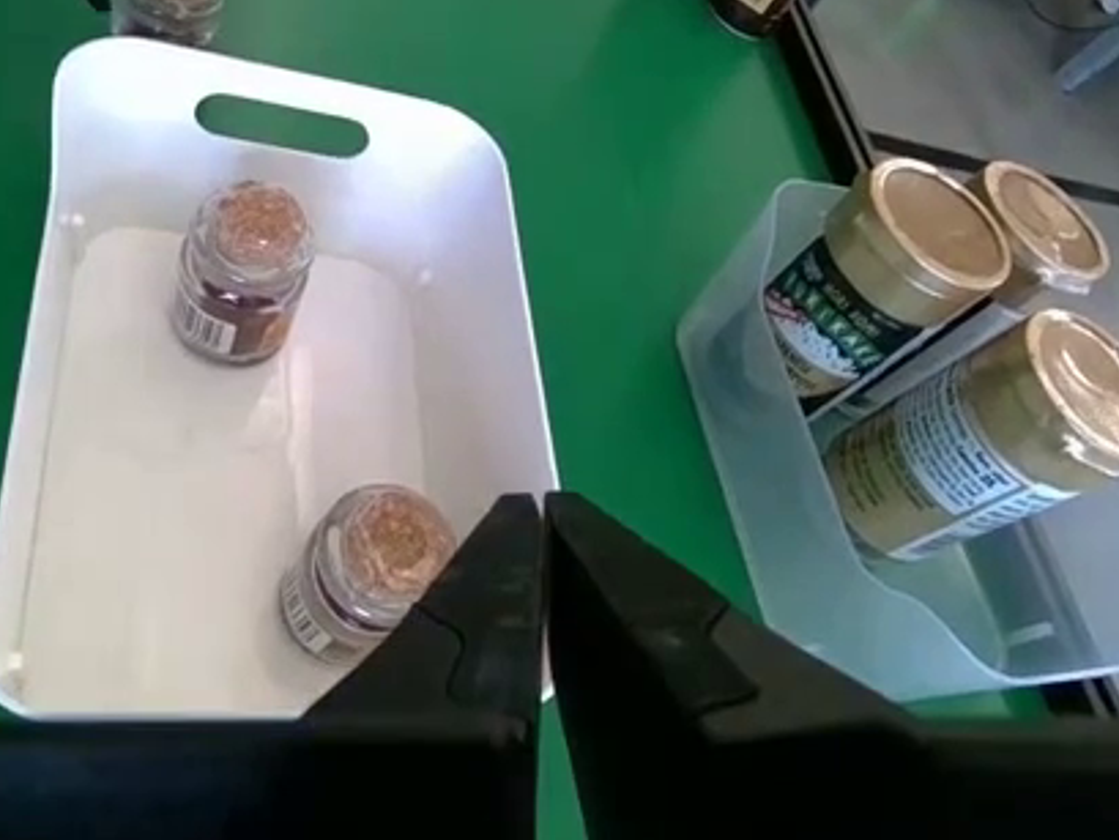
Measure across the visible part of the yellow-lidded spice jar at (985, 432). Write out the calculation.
Real span ≈ 5.7 cm
Opposite edges: (948, 369), (1034, 512)
Apparent span = √((1034 − 948)² + (512 − 369)²) = 167 px
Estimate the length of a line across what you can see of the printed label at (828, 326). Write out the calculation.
Real span ≈ 4.9 cm
Opposite edges: (780, 272), (867, 370)
Apparent span = √((867 − 780)² + (370 − 272)²) = 131 px
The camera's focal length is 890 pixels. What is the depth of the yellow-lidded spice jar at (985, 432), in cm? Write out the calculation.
Depth = focal length × real span / apparent span = 890 × 5.7 / 167 = 30.4 cm
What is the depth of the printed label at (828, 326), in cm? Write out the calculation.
Depth = focal length × real span / apparent span = 890 × 4.9 / 131 = 33.3 cm
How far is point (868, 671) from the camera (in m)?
0.303
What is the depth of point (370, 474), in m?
0.312
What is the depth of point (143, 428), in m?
0.290
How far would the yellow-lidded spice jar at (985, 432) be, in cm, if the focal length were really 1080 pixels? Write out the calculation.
Depth = focal length × real span / apparent span = 1080 × 5.7 / 167 = 36.9 cm
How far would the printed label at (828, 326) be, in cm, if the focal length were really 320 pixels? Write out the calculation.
Depth = focal length × real span / apparent span = 320 × 4.9 / 131 = 12.0 cm
